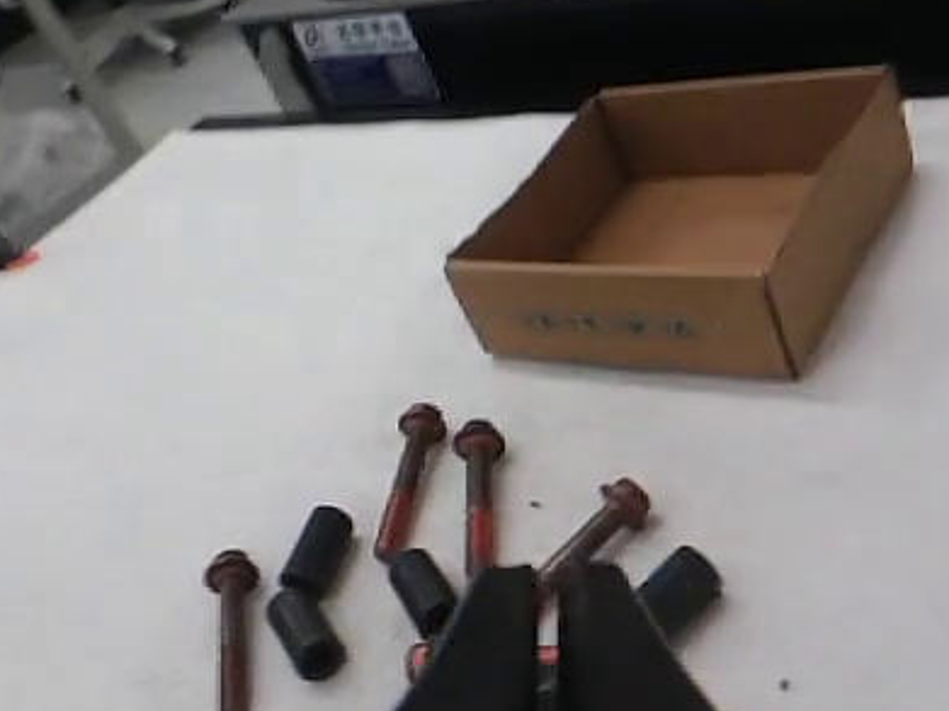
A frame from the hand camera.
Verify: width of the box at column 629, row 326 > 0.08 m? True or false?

true

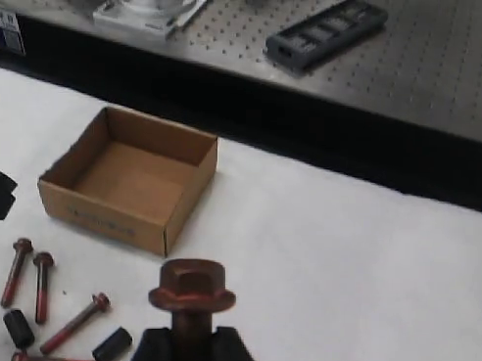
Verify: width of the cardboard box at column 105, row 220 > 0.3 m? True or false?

false

